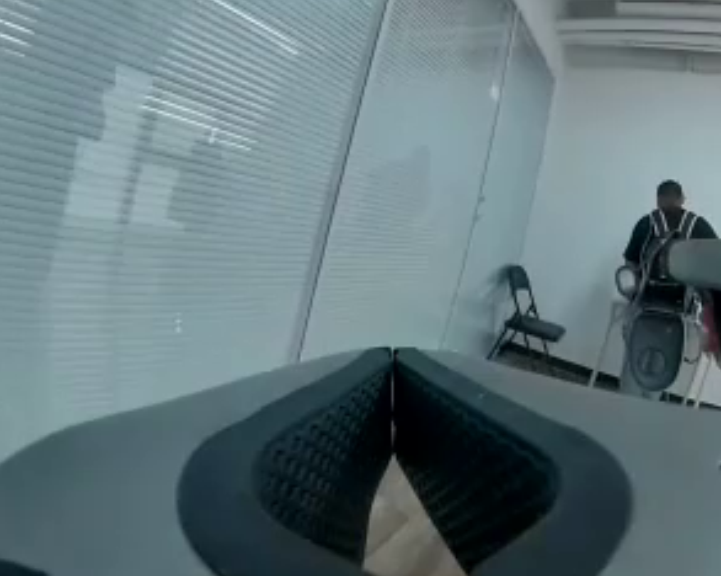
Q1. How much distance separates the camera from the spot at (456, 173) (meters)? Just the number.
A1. 1.63

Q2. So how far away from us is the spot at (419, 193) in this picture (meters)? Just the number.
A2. 1.45

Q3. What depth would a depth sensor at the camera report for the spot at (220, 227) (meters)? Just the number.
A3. 0.87

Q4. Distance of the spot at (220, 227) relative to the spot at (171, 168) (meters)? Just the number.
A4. 0.19

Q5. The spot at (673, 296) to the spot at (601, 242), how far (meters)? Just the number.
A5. 1.01

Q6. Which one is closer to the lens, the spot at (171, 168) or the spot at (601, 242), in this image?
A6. spot at (171, 168)

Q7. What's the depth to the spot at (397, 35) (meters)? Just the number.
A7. 1.05

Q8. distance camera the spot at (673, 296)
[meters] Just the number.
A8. 1.67

